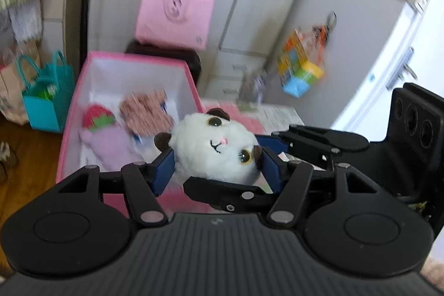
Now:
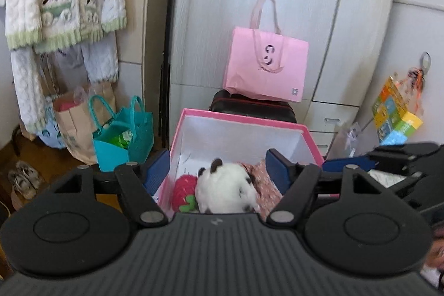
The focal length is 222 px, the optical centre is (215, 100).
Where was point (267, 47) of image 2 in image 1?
[174, 0]
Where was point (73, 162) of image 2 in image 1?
[7, 126]
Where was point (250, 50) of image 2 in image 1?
[159, 3]
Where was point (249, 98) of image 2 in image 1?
[158, 47]
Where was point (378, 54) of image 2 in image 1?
[288, 10]
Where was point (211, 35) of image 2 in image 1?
out of view
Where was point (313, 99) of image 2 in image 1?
[220, 48]
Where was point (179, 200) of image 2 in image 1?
[88, 122]
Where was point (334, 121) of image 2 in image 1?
[242, 68]
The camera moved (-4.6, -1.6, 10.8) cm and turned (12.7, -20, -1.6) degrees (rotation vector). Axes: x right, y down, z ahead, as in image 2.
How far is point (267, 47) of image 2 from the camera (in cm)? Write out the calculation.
In image 1: (174, 0)
Lens distortion: too large to triangulate
Estimated depth ~ 84.6 cm
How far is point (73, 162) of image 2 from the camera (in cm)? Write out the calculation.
In image 1: (7, 126)
Lens distortion: too large to triangulate
Estimated depth ~ 107.2 cm
